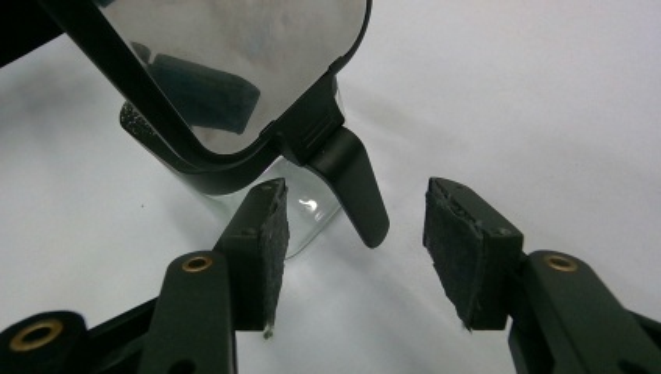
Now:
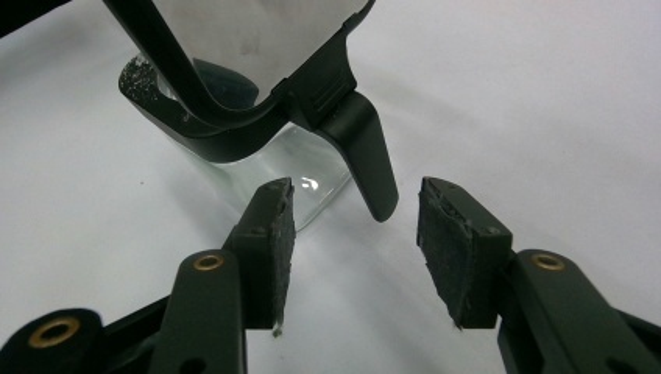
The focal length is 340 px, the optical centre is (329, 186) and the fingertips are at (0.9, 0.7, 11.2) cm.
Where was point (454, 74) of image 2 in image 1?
[446, 98]
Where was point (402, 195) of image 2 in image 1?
[394, 220]
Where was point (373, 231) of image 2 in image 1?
[367, 255]
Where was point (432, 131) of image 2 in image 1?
[424, 156]
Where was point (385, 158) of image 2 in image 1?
[375, 188]
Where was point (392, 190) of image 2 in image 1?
[382, 217]
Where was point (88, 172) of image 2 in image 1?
[90, 195]
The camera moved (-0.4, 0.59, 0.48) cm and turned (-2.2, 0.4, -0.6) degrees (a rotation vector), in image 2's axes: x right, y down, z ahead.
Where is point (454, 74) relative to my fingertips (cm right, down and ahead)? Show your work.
Match in image 1: (446, 98)
Lens distortion: small, but the shift is too small to rely on once the turn is undone
Depth: about 20.5 cm
Right of the camera = (x - centre x) * depth / focal length = (454 - 329) * 20.5 / 340 = 7.5 cm
Down from the camera = (y - centre y) * depth / focal length = (74 - 186) * 20.5 / 340 = -6.8 cm
Offset = (right, down, depth) - fingertips = (7.5, -6.8, 20.5) - (0.9, 0.7, 11.2) = (6.6, -7.5, 9.3) cm
Between the fingers? no
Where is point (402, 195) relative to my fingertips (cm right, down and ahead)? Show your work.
Match in image 1: (394, 220)
Lens distortion: small
Corrected for the turn = (394, 220) rotated by (2.2, -0.4, 0.6) degrees = (391, 207)
Disparity in y = 207 - 195 = 12 px
Pixels from centre = 207 - 186 = 21 px
Depth = (focal length * move down - pixels from centre * move ahead) / disparity = (340 * 0.59 - 21 * 0.48) / 12 = (200.6 - 10.08) / 12 = 190.52 / 12 = 15.9 cm
Right of the camera = (x - centre x) * depth / focal length = (402 - 329) * 15.9 / 340 = 3.4 cm
Down from the camera = (y - centre y) * depth / focal length = (195 - 186) * 15.9 / 340 = 0.4 cm
Offset = (right, down, depth) - fingertips = (3.4, 0.4, 15.9) - (0.9, 0.7, 11.2) = (2.5, -0.3, 4.7) cm
Between the fingers? no
